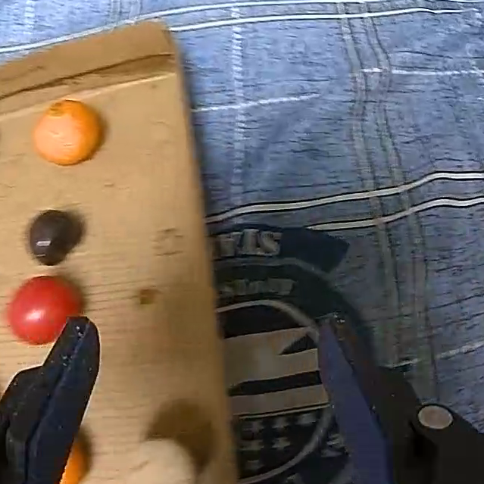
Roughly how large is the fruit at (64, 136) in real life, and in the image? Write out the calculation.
Real span ≈ 3.5 cm
Edges: (49, 161), (86, 105)
Span in pixels = √((86 - 49)² + (161 - 105)²) = 67 px
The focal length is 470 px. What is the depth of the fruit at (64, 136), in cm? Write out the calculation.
Depth = focal length · real span / span in pixels = 470 · 3.5 / 67 = 24.6 cm
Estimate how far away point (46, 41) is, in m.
0.312
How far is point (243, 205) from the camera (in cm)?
22.3
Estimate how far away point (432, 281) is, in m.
0.191
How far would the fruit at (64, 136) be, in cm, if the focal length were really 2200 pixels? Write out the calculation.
Depth = focal length · real span / span in pixels = 2200 · 3.5 / 67 = 114.9 cm
